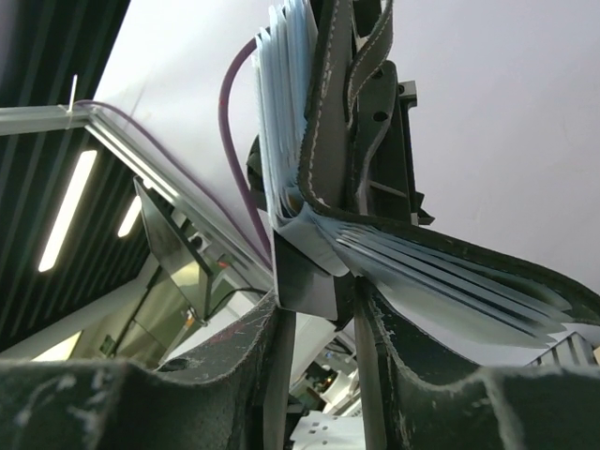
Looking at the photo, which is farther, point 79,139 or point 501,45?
point 79,139

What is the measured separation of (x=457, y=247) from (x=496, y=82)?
0.529 meters

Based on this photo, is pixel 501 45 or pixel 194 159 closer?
pixel 501 45

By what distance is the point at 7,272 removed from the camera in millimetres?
3014

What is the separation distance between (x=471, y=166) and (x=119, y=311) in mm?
4676

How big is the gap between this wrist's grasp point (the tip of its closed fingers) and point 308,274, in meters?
0.015

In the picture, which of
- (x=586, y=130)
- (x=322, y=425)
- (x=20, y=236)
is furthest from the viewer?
(x=20, y=236)

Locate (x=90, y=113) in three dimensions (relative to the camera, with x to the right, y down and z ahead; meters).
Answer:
(-0.402, -0.215, 0.819)

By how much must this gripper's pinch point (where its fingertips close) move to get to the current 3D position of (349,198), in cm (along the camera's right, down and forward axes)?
(0.9, -3.2, 0.3)

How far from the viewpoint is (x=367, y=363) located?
0.098 metres

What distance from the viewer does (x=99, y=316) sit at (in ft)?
14.470

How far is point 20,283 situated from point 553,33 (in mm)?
3705

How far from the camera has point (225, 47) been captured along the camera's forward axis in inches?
26.83

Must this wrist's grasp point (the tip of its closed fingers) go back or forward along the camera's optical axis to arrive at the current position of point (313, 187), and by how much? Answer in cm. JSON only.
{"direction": "back", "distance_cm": 2.8}

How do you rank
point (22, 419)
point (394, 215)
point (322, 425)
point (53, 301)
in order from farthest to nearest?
1. point (53, 301)
2. point (322, 425)
3. point (394, 215)
4. point (22, 419)

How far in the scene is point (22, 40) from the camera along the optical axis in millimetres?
1889

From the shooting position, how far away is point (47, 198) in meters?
2.801

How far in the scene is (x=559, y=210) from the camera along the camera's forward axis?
546 millimetres

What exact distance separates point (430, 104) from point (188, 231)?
0.507m

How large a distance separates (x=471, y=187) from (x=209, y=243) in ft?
1.600

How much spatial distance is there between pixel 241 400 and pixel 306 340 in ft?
1.129

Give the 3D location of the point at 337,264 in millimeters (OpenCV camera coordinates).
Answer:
(13, 14, 139)

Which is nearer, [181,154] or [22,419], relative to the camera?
[22,419]

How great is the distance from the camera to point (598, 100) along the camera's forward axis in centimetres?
48.6

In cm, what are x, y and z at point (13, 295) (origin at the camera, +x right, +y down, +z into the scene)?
(-216.6, 53.9, 325.8)

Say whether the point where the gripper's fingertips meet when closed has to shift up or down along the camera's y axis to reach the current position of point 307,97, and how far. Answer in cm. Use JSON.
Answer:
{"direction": "up", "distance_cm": 6.0}

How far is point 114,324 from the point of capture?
4.715 metres
